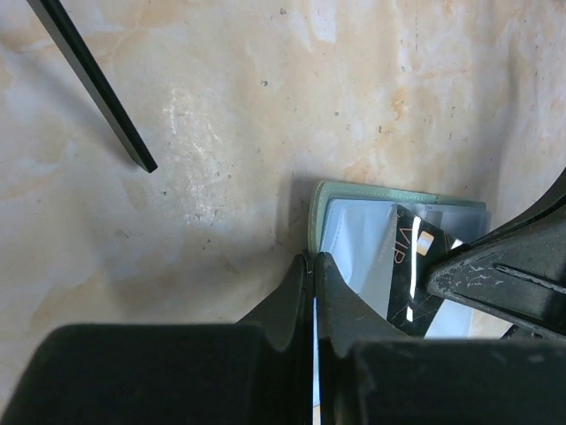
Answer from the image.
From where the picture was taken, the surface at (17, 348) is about 4.2 inches away.
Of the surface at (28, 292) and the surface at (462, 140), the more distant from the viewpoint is the surface at (462, 140).
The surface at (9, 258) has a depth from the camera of 4.0 inches.
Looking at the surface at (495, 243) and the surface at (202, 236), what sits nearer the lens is the surface at (202, 236).
